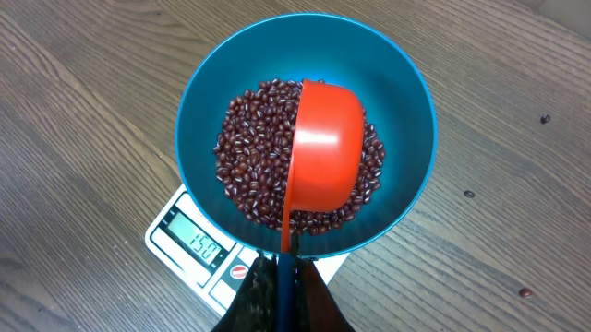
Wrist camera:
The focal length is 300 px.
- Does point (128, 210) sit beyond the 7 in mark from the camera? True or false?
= true
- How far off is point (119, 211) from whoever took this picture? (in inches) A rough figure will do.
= 11
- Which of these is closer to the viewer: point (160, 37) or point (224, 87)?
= point (224, 87)
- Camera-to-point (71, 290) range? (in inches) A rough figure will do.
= 11
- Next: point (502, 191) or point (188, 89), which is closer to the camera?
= point (188, 89)
